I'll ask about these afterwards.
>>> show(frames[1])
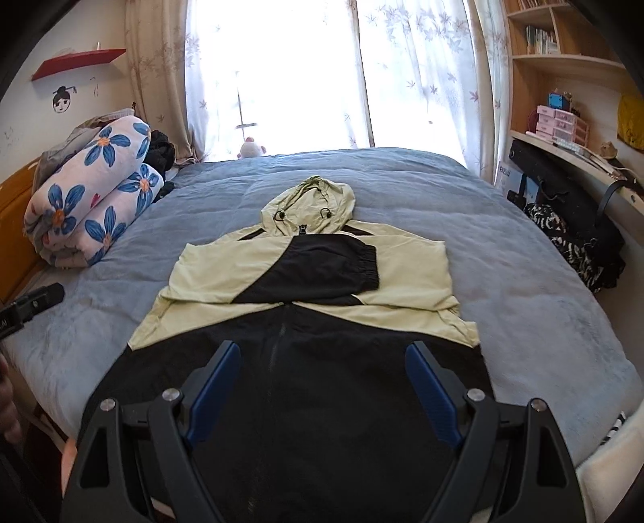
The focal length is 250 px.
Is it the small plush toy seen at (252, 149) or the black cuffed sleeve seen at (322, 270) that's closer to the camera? the black cuffed sleeve
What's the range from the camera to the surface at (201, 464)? 18.4 centimetres
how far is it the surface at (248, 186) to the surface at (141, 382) 79.5 centimetres
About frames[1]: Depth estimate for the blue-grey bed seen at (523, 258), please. 45.2 centimetres
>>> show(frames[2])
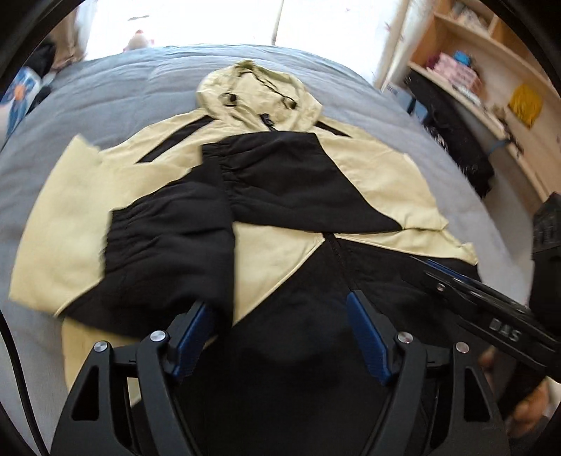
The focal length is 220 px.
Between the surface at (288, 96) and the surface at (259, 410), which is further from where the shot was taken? the surface at (288, 96)
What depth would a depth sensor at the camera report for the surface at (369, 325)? 8.2 centimetres
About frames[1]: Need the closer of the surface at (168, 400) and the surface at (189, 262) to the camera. the surface at (168, 400)
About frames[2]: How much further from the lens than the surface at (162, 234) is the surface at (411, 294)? 5.3 centimetres
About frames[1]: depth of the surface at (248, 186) 88.1 centimetres
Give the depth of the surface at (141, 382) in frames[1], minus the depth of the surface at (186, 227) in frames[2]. 11.7 centimetres
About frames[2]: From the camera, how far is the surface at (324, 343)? 15.3 centimetres
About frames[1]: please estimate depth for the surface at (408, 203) 68.5 centimetres
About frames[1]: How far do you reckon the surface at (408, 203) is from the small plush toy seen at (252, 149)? 110.3 centimetres
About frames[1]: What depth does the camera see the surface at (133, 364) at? 29.4 centimetres
